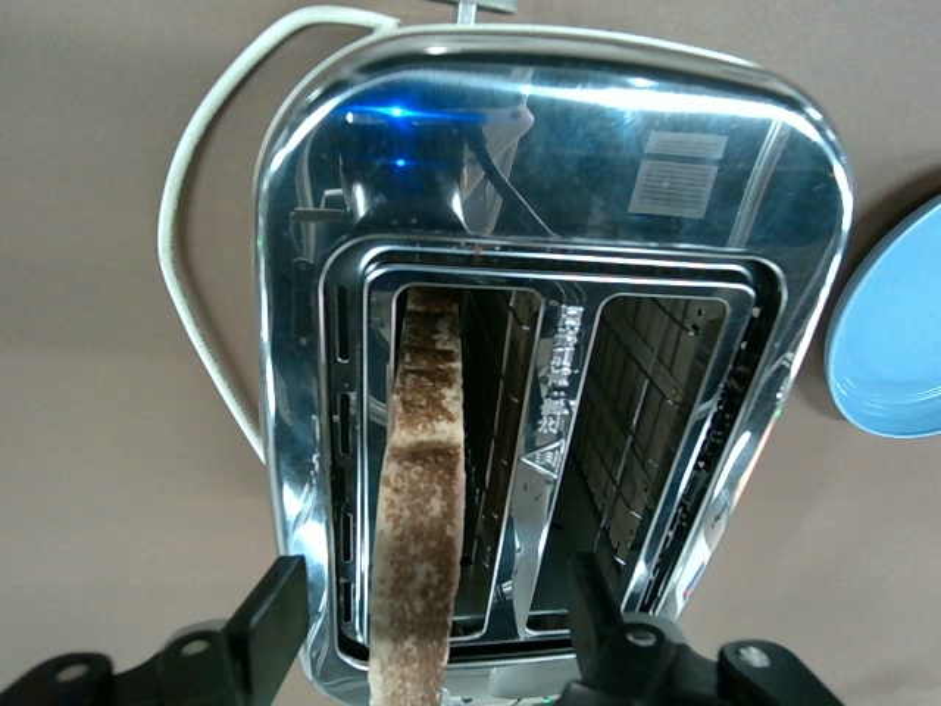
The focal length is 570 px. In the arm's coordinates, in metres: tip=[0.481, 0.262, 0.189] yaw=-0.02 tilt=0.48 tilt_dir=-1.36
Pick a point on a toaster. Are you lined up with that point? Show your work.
Toaster: pixel (628, 202)
Going straight down, the gripper lands at: (439, 574)
Error right in the picture: about 0.049 m
Error up in the picture: about 0.101 m
Picture right, in the arm's axes = (cos(yaw), sin(yaw)) = (cos(-0.02), sin(-0.02)) = (1.000, -0.020)
Picture up, in the arm's axes = (-sin(yaw), cos(yaw)) = (0.020, 1.000)
Move = error right * picture right + error up * picture up = 0.049 * (1.000, -0.020) + 0.101 * (0.020, 1.000) = (0.051, 0.100) m
New position = tip + move = (0.481, 0.262) + (0.051, 0.100) = (0.532, 0.362) m
Distance to move = sqrt(0.051^2 + 0.100^2) = 0.112 m
Lined up (within 0.02 m)? 0.112 >= 0.02, so no
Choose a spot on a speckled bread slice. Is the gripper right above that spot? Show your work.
Speckled bread slice: pixel (419, 515)
Going straight down, the gripper lands at: (439, 574)
Error right in the picture: about -0.004 m
Error up in the picture: about 0.042 m
Picture right, in the arm's axes = (cos(yaw), sin(yaw)) = (cos(-0.02), sin(-0.02)) = (1.000, -0.020)
Picture up, in the arm's axes = (-sin(yaw), cos(yaw)) = (0.020, 1.000)
Move = error right * picture right + error up * picture up = -0.004 * (1.000, -0.020) + 0.042 * (0.020, 1.000) = (-0.003, 0.042) m
New position = tip + move = (0.481, 0.262) + (-0.003, 0.042) = (0.478, 0.304) m
Distance to move = sqrt((-0.003)^2 + 0.042^2) = 0.042 m
Lined up (within 0.02 m)? 0.042 >= 0.02, so no
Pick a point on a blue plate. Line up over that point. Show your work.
Blue plate: pixel (884, 339)
Going straight down, the gripper lands at: (439, 574)
Error right in the picture: about 0.317 m
Error up in the picture: about -0.057 m (as if seen from straight overhead; perspective puts the point's pixel above the landing spot)
Picture right, in the arm's axes = (cos(yaw), sin(yaw)) = (cos(-0.02), sin(-0.02)) = (1.000, -0.020)
Picture up, in the arm's axes = (-sin(yaw), cos(yaw)) = (0.020, 1.000)
Move = error right * picture right + error up * picture up = 0.317 * (1.000, -0.020) + (-0.057) * (0.020, 1.000) = (0.316, -0.063) m
New position = tip + move = (0.481, 0.262) + (0.316, -0.063) = (0.797, 0.199) m
Distance to move = sqrt(0.316^2 + (-0.063)^2) = 0.322 m
Lined up to begin with (within 0.02 m)? 0.322 >= 0.02, so no
